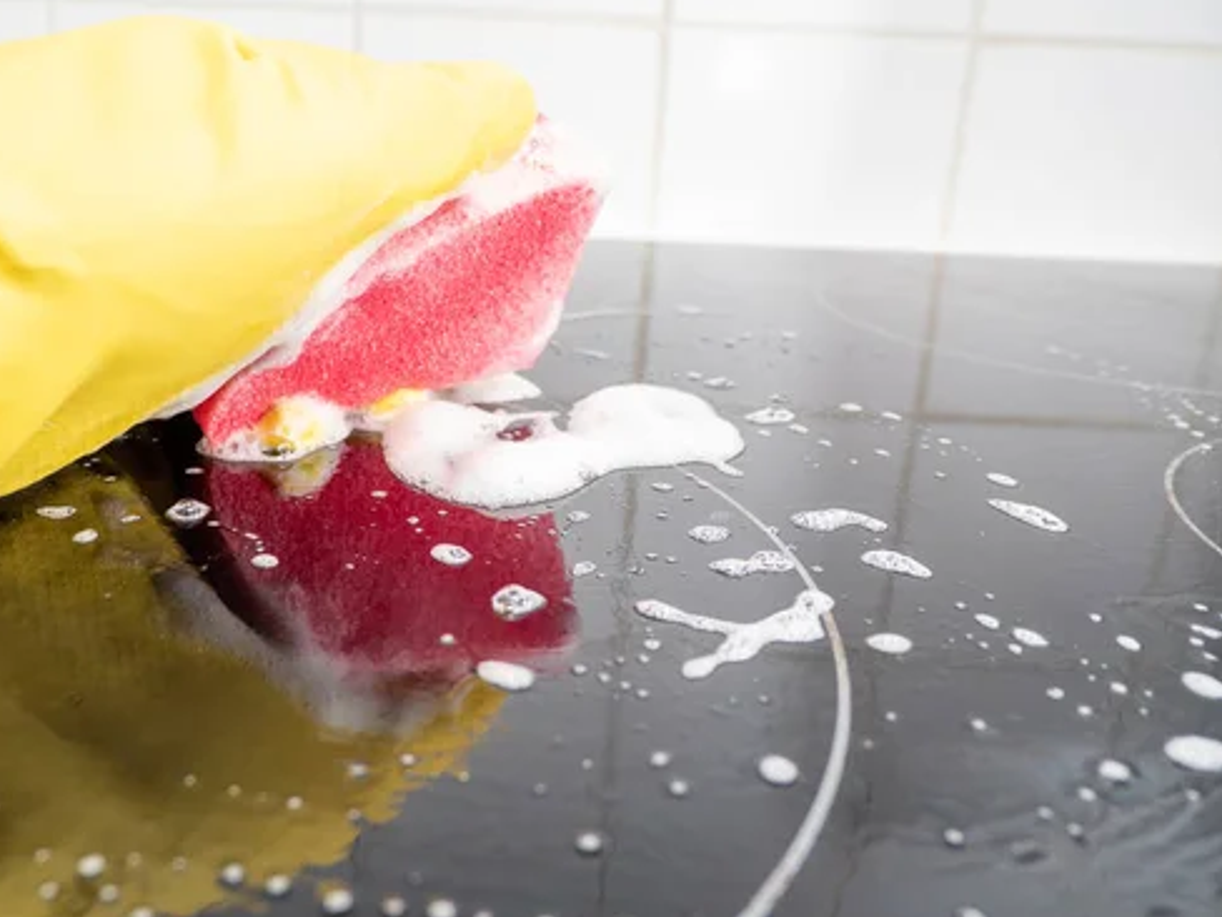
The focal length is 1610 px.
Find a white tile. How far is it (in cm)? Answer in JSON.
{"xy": [807, 139], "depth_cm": 81.7}
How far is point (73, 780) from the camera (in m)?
0.34
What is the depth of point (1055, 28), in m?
0.80
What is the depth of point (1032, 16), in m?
0.80
